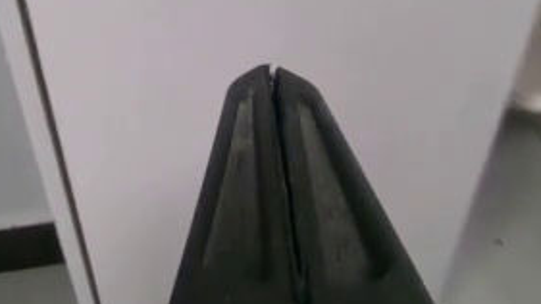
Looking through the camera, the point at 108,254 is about 0.370 meters away.
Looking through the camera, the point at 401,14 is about 0.300 meters away.
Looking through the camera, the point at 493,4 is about 0.309 meters away.
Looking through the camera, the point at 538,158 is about 0.702 meters away.
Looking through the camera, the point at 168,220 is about 0.361 meters away.
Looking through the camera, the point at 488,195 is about 0.666 meters away.
